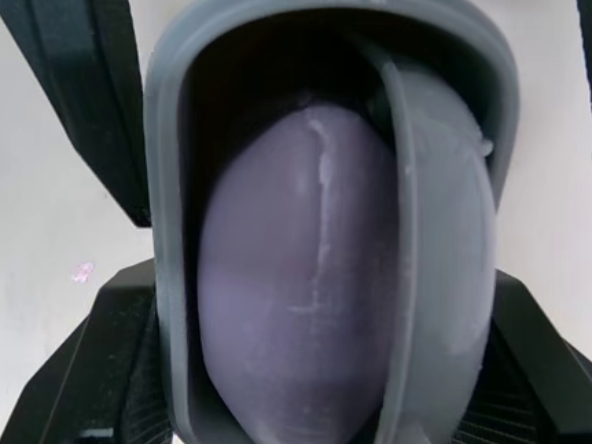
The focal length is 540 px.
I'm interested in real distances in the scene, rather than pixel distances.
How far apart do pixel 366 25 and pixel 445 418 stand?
0.045 meters

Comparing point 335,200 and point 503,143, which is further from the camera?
point 503,143

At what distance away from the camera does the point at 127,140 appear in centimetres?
6.9

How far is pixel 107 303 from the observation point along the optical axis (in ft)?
0.221

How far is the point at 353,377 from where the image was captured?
58 millimetres

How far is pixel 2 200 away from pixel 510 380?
125 millimetres

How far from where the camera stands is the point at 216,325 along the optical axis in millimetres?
61

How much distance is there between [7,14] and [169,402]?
0.054m

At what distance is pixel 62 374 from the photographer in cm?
5.9

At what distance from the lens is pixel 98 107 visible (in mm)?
69

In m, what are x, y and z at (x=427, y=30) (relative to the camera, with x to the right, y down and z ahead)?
(0.015, -0.022, 0.064)

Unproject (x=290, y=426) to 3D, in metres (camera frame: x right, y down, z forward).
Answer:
(-0.001, 0.023, 0.061)

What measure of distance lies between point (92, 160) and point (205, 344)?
0.096 feet

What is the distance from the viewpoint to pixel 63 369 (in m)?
0.059

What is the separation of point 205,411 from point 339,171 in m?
0.037

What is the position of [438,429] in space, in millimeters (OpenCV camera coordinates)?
(16, 24, 62)

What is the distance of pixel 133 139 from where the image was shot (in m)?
0.069

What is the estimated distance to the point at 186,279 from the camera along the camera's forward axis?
0.064m
